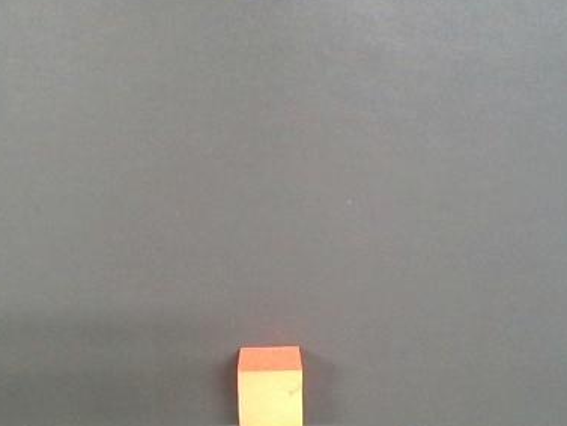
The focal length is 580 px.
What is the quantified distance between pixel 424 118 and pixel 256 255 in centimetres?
20.7

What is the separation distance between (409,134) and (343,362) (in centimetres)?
23.5

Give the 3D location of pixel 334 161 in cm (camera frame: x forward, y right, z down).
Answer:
(56.5, 4.8, -4.8)

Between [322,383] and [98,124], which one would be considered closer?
[98,124]

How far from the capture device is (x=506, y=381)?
60.0cm

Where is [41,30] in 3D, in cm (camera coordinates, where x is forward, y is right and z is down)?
(54.1, -22.7, -17.0)

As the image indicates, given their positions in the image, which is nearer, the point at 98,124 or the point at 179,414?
the point at 98,124

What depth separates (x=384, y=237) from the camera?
576 mm

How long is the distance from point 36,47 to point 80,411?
37.0 cm

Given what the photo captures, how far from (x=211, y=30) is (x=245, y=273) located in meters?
0.23

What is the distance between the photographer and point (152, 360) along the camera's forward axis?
58.8 centimetres

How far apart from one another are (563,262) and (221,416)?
0.38 meters

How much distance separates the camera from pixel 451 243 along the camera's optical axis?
57.9 cm

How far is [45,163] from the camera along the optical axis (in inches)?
21.97

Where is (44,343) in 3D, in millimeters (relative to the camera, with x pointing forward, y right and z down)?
(583, -248, 136)

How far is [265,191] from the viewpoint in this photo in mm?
567

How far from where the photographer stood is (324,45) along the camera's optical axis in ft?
1.80

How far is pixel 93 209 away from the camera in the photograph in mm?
565

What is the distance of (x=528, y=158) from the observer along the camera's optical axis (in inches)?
22.41

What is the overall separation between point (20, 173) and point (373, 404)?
42.6 cm
